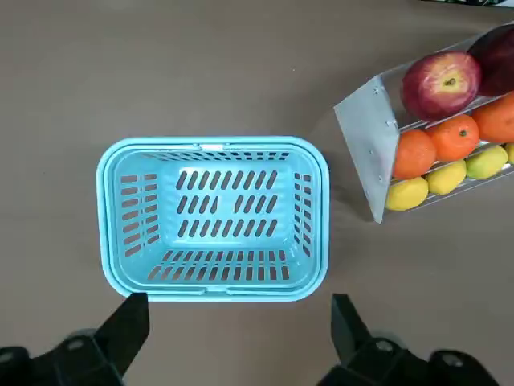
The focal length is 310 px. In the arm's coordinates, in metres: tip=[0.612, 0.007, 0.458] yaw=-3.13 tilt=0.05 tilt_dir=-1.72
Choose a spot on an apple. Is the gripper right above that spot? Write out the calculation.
Apple: at (442, 84)
Going straight down, the gripper lands at: (256, 204)
Offset right in the image ≈ 0.209 m
Offset up in the image ≈ 0.159 m
Image right, in the arm's axes = (cos(yaw), sin(yaw)) = (cos(-3.13), sin(-3.13)) = (-1.000, -0.012)
Image up, in the arm's axes = (-sin(yaw), cos(yaw)) = (0.012, -1.000)
Move = offset right * image right + offset up * image up = 0.209 * (-1.000, -0.012) + 0.159 * (0.012, -1.000) = (-0.207, -0.162) m
Target = tip + move = (0.612, 0.007) + (-0.207, -0.162) = (0.405, -0.155) m
Distance to move = sqrt((-0.207)^2 + (-0.162)^2) = 0.263 m
Lined up (within 0.02 m)? 0.263 >= 0.02, so no
